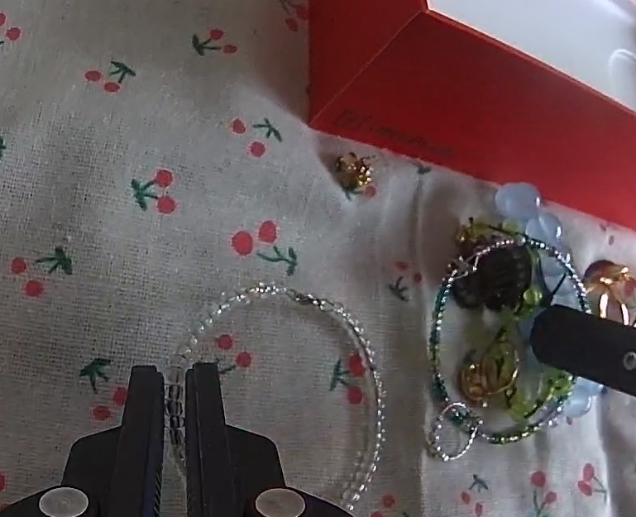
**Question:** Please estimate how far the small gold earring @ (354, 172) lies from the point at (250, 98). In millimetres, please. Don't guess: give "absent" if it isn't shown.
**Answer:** 36 millimetres

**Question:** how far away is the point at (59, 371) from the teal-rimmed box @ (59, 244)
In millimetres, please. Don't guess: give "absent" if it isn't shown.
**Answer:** absent

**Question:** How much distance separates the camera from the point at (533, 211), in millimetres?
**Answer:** 195 millimetres

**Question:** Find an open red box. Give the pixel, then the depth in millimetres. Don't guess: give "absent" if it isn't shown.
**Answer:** (380, 46), 143 millimetres

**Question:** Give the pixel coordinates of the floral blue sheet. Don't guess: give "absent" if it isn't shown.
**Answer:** absent

